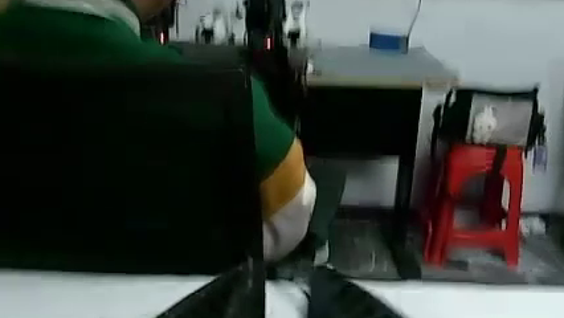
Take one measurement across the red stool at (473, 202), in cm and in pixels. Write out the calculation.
Physical size ≈ 32.9 cm
Endpoints: (472, 246), (476, 146)
Size in pixels = √((476 − 472)² + (246 − 146)²) = 100 px
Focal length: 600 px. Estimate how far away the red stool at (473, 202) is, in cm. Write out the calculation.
Distance = focal length × physical size / size in pixels = 600 × 32.9 / 100 = 197.4 cm
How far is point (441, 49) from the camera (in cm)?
199.6
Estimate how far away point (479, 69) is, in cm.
201.4
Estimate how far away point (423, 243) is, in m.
2.003
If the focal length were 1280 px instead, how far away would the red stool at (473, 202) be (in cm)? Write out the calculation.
Distance = focal length × physical size / size in pixels = 1280 × 32.9 / 100 = 421.1 cm
